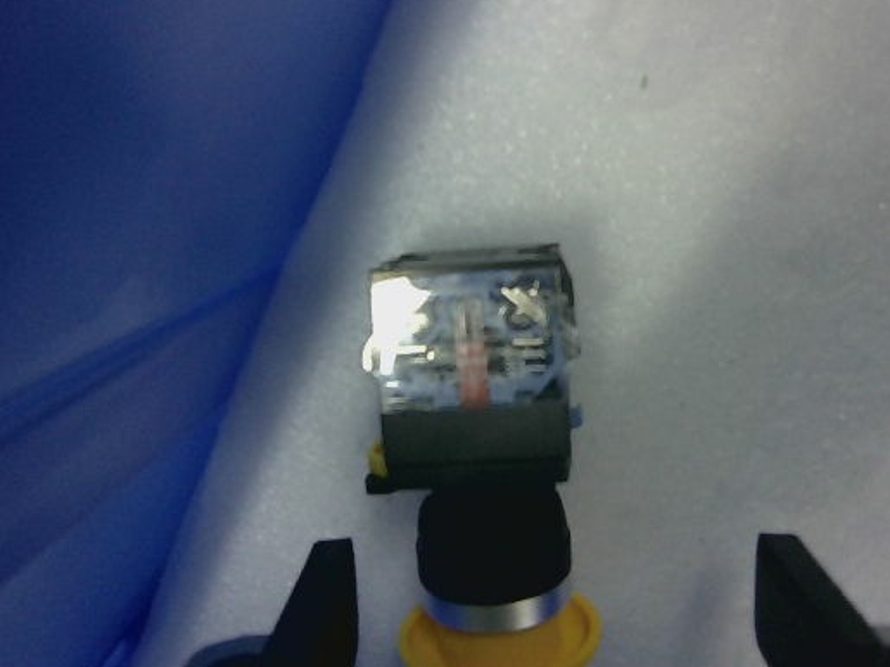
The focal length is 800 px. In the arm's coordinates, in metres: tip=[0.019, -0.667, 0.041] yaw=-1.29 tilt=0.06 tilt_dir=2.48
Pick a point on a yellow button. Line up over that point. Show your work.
Yellow button: at (505, 655)
Going straight down, the gripper lands at: (550, 568)
Error right in the picture: about -0.009 m
Error up in the picture: about -0.008 m
Picture right, in the arm's axes = (cos(yaw), sin(yaw)) = (cos(-1.29), sin(-1.29)) = (0.277, -0.961)
Picture up, in the arm's axes = (-sin(yaw), cos(yaw)) = (0.961, 0.277)
Move = error right * picture right + error up * picture up = -0.009 * (0.277, -0.961) + (-0.008) * (0.961, 0.277) = (-0.010, 0.006) m
New position = tip + move = (0.019, -0.667) + (-0.010, 0.006) = (0.009, -0.661) m
Length of the move = sqrt((-0.010)^2 + 0.006^2) = 0.012 m
Lined up to begin with (within 0.02 m)? 0.012 < 0.02, so yes
